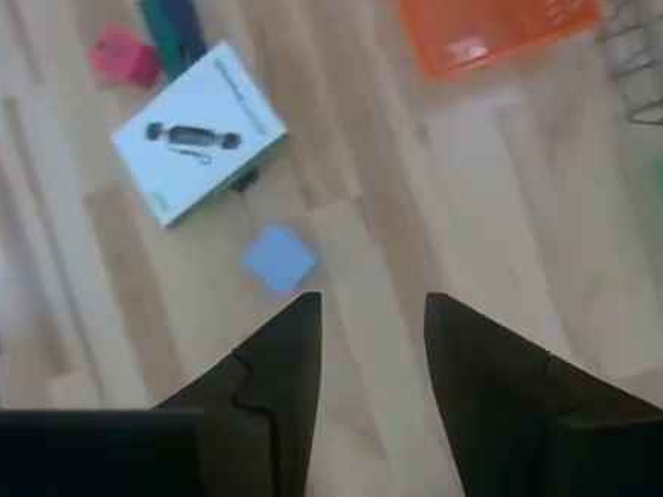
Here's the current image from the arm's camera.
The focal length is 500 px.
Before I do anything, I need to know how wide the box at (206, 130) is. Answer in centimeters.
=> 11.4
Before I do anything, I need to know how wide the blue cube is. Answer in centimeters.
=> 4.3
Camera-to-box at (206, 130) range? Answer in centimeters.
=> 34.9
